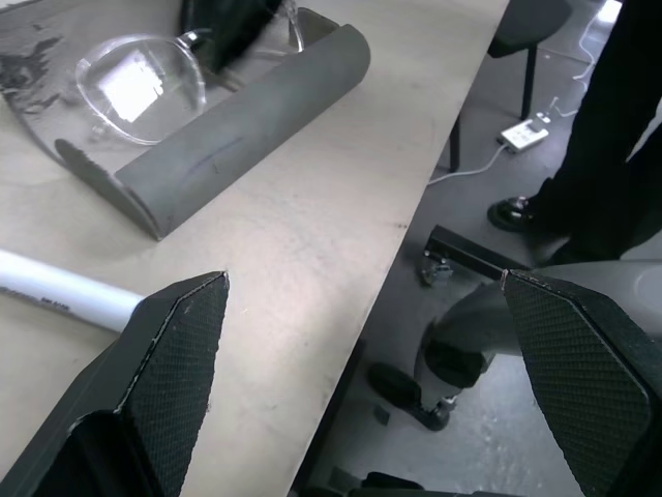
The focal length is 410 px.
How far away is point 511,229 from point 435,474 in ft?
2.414

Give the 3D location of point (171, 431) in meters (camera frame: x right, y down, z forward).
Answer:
(-0.027, 0.031, 0.069)

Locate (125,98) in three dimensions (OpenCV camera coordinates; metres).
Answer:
(-0.102, -0.074, 0.203)

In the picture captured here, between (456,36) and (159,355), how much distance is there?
0.954 feet

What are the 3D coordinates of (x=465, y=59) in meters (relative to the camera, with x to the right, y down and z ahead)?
(0.088, -0.122, 0.264)

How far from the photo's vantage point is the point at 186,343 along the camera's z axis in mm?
77

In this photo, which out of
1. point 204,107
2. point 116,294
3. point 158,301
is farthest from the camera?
point 204,107

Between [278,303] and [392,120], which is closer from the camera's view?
[278,303]

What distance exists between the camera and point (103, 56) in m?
0.216

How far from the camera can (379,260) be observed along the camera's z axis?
0.559 ft

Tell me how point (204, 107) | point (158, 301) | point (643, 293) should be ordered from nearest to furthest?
point (158, 301) < point (204, 107) < point (643, 293)

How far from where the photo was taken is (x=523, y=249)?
121.3 cm

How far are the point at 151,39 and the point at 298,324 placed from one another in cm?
18.8

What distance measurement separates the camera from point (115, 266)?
0.153 m

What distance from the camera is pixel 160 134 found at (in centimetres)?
19.5

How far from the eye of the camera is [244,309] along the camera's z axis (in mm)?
151

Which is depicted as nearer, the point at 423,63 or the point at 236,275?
the point at 236,275

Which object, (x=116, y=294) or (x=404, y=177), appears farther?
(x=404, y=177)

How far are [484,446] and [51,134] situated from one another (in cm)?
97.2

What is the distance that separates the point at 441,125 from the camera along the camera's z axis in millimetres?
224

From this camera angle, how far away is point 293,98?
0.666 ft

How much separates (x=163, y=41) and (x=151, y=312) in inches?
8.28

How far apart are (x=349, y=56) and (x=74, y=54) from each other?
5.69 inches
